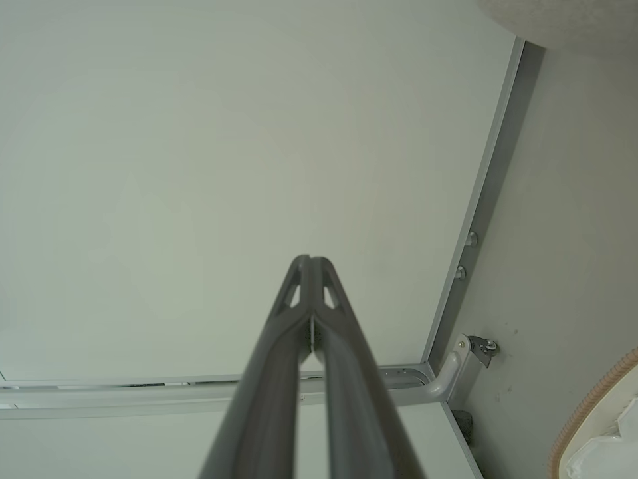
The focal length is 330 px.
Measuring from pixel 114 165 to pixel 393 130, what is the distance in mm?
523

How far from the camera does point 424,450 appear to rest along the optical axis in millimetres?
719

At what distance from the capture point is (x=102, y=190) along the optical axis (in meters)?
0.597

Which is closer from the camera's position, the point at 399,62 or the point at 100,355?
the point at 399,62

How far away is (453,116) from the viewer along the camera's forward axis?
2.035 feet

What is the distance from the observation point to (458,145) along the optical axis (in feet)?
2.131

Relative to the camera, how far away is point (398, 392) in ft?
2.699

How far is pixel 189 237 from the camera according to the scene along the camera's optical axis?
67.3 cm

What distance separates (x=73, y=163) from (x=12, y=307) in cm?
40.6

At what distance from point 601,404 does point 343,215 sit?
481 millimetres

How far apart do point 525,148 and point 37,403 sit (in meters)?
1.237

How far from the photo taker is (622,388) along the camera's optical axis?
34.9 centimetres

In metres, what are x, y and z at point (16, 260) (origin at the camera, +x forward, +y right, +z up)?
(0.636, -0.637, -0.044)

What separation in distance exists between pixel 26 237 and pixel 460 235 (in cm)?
92.4

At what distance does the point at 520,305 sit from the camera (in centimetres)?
68.1

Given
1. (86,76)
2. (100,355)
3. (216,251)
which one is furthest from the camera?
(100,355)

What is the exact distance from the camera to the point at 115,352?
801 millimetres

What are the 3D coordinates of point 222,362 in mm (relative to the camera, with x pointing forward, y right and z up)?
(859, -258, -328)

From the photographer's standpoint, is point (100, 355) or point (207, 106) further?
point (100, 355)

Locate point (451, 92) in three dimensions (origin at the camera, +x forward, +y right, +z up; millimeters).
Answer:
(598, 239, 266)

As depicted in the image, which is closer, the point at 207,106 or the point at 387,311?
the point at 207,106

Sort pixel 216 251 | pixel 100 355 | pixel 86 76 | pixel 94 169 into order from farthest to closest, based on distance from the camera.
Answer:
pixel 100 355, pixel 216 251, pixel 94 169, pixel 86 76

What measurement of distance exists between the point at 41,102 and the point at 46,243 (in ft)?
0.928
